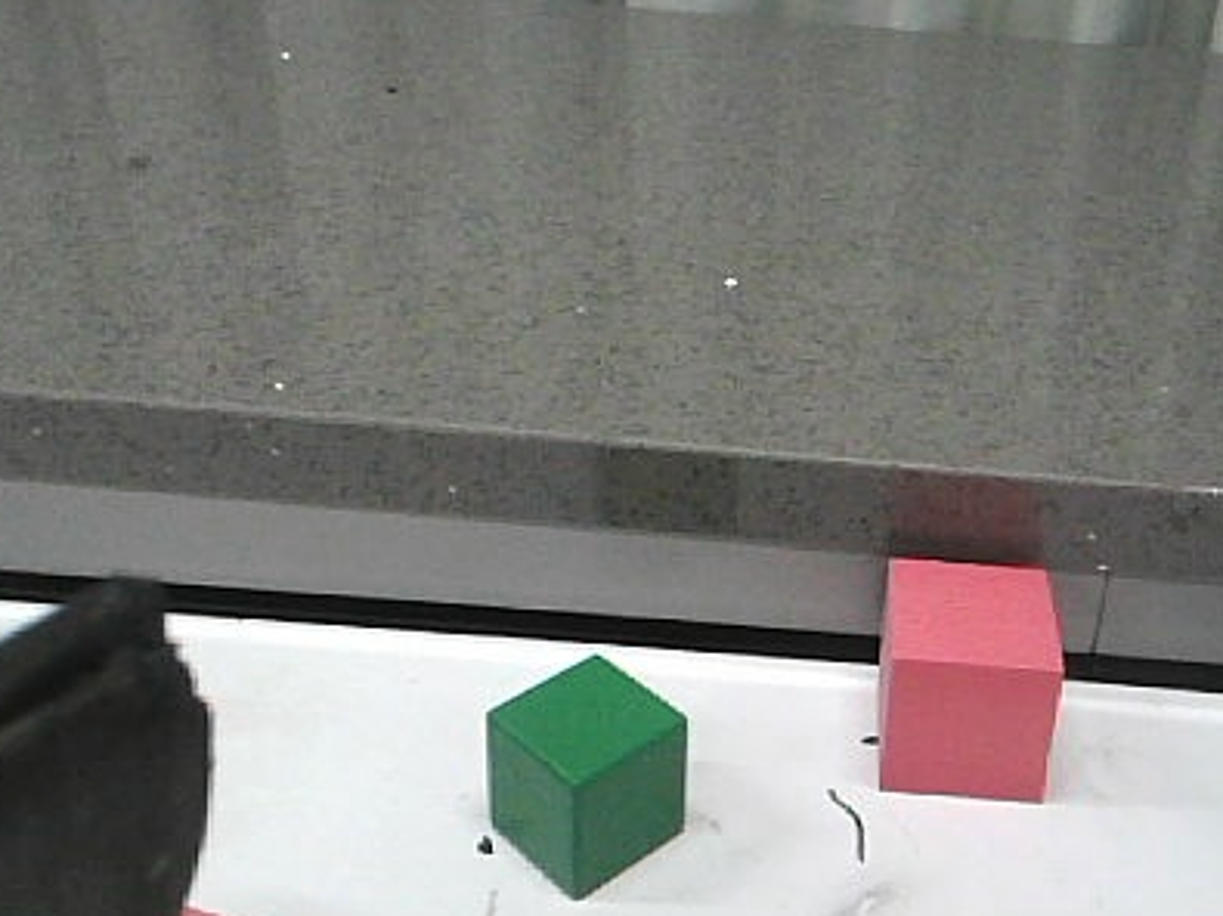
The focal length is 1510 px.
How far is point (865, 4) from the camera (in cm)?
112.8
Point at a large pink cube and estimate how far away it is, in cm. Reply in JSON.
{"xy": [970, 663], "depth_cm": 51.3}
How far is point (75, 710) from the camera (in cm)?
7.8
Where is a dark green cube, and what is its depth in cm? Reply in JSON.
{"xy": [586, 750], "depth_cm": 47.9}
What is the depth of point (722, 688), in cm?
58.5
